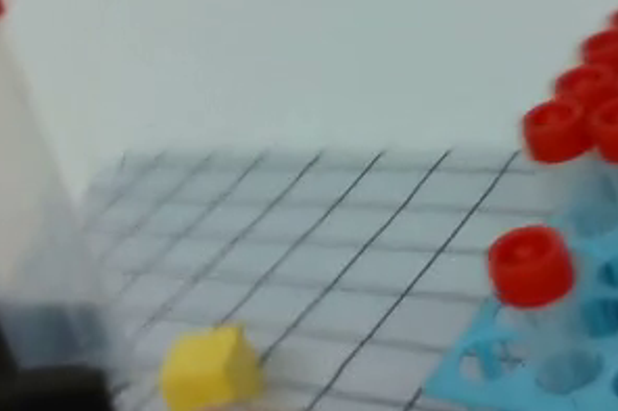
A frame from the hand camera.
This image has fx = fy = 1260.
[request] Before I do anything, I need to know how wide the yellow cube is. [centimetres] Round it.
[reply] 5 cm
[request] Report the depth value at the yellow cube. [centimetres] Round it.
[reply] 56 cm
